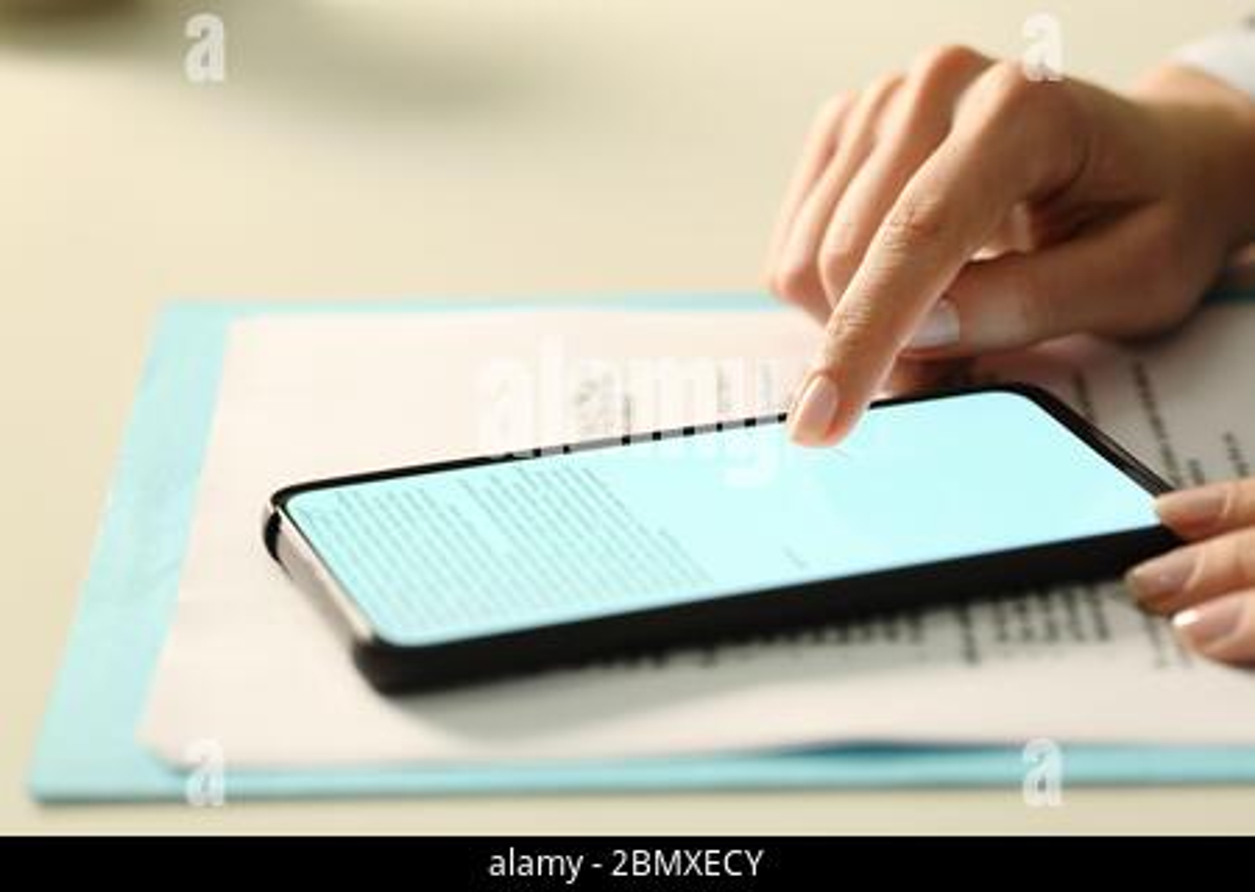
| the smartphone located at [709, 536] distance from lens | 55.5 cm |
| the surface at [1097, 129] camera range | 67.2 cm |
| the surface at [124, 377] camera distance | 64.3 cm |
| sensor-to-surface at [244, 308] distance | 66.9 cm |
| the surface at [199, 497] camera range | 59.3 cm |
